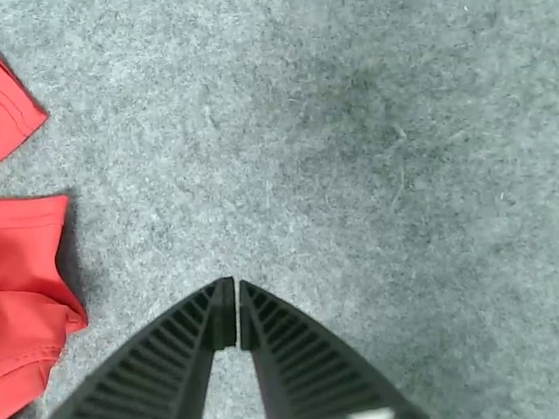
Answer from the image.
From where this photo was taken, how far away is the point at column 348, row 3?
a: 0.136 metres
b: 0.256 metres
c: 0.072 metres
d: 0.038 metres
b: 0.256 metres
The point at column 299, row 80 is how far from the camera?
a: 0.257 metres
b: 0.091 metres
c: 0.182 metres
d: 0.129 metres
a: 0.257 metres
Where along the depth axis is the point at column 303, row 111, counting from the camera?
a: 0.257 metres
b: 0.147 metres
a: 0.257 metres
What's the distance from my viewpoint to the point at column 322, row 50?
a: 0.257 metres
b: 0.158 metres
a: 0.257 metres
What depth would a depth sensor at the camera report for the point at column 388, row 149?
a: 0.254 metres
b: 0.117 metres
a: 0.254 metres
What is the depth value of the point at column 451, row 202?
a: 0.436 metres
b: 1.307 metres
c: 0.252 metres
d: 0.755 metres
c: 0.252 metres
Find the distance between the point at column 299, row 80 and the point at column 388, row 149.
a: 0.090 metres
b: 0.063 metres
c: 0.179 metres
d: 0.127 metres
b: 0.063 metres
